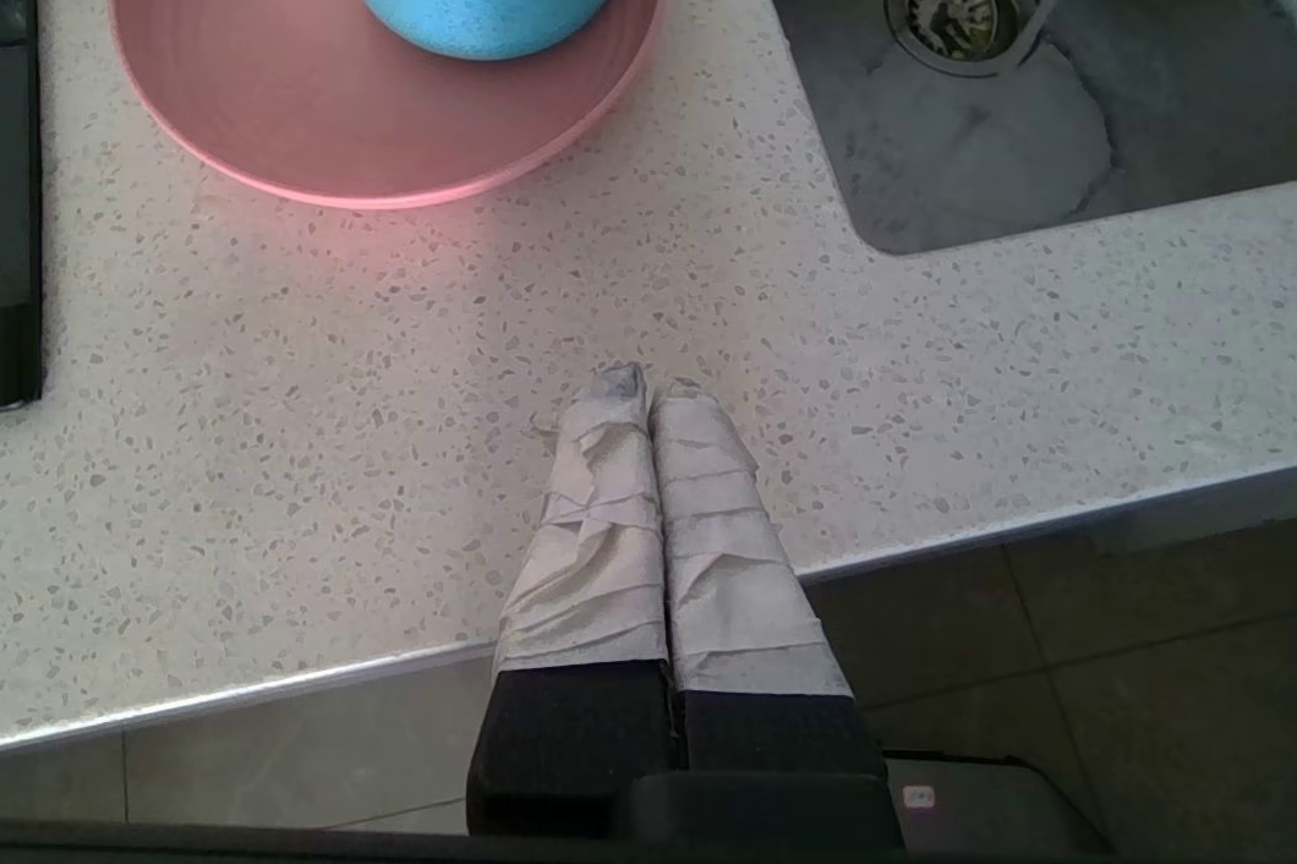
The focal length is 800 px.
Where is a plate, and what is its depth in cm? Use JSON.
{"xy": [365, 119], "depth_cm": 30.1}
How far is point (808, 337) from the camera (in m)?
0.282
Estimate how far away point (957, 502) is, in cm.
26.5
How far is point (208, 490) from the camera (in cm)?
26.8
